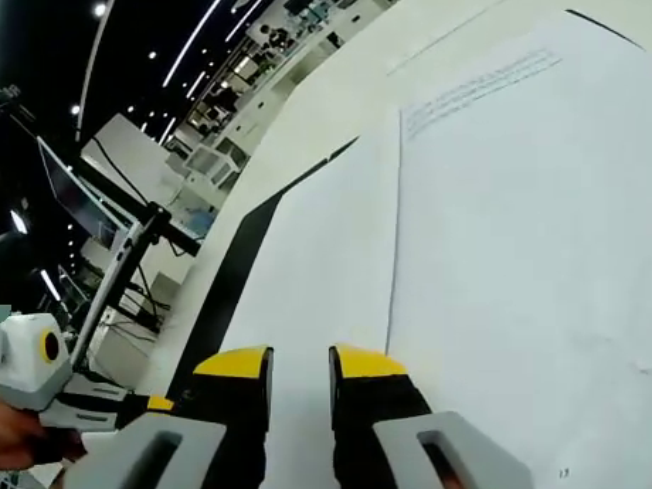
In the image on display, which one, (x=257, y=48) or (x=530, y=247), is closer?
(x=530, y=247)

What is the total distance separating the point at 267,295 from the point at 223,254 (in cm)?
20.6

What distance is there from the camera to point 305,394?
0.14 meters

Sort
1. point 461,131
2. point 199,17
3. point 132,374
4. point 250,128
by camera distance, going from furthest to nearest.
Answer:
point 199,17 → point 250,128 → point 132,374 → point 461,131

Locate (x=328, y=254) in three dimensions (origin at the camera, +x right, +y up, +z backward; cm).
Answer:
(0.2, -0.7, -20.9)

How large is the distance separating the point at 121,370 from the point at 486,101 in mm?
1945

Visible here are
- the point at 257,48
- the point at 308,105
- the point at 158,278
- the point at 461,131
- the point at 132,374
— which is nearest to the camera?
the point at 461,131

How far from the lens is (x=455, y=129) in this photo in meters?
0.17

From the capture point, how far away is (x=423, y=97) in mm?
225

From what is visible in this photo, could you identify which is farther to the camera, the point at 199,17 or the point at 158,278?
the point at 199,17

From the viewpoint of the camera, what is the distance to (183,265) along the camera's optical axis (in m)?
1.94

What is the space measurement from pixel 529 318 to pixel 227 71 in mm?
5902

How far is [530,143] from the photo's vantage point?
118 mm

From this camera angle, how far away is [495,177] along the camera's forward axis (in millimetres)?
128

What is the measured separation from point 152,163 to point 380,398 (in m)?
4.77

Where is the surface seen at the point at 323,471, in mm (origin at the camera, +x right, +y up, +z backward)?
(2, -99, -103)

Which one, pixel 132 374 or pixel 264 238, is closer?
pixel 264 238

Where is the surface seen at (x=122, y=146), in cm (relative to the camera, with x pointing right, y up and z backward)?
(-312.3, 147.4, -367.0)

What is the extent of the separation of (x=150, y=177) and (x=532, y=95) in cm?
462.3

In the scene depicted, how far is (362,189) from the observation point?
22.4 centimetres

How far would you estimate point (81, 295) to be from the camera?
101.9 centimetres

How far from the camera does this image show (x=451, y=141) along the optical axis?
169 mm

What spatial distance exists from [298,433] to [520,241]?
0.434ft
